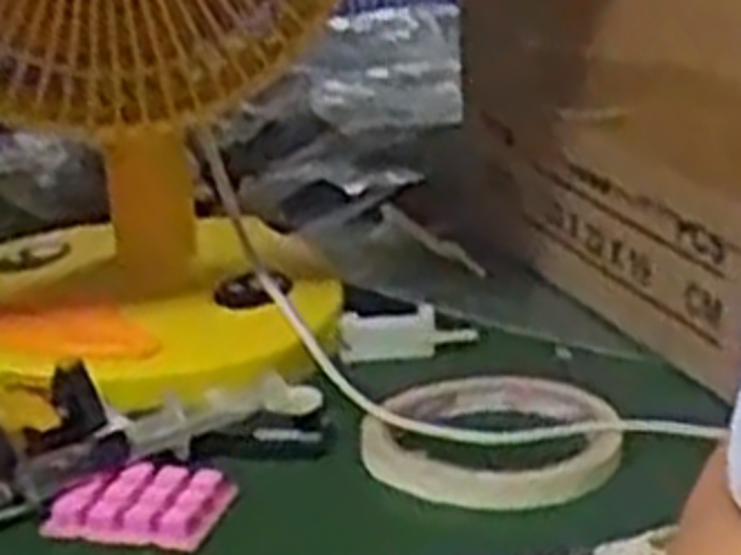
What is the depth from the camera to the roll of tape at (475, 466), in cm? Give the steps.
Edge pixels: (358, 445), (624, 445)
Physical span across the line of sight ≈ 10.4 cm
Apparent span = 624 - 358 = 266 px
Focal length ≈ 1730 px
Distance = focal length · physical span / apparent span = 1730 · 10.4 / 266 = 67.6 cm
